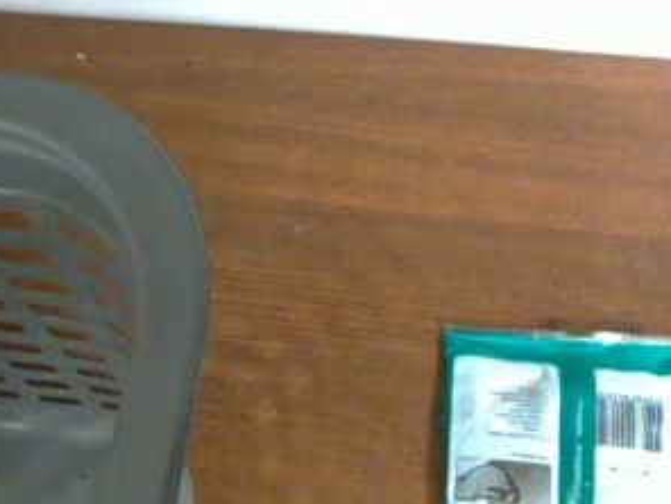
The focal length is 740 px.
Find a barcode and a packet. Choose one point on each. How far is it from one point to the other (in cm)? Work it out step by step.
Barcode: pixel (631, 416), depth ≈ 41.7 cm
Packet: pixel (572, 405), depth ≈ 42.3 cm
Gap across the image ≈ 3.2 cm
Depth gap = 42.3 - 41.7 = 0.6 cm
Total distance = √(gap across the image² + depth gap²) = √(3.2² + 0.6²) = 3.3 cm
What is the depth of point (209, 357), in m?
0.470
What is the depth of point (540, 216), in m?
0.494
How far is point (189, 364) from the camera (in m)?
0.161
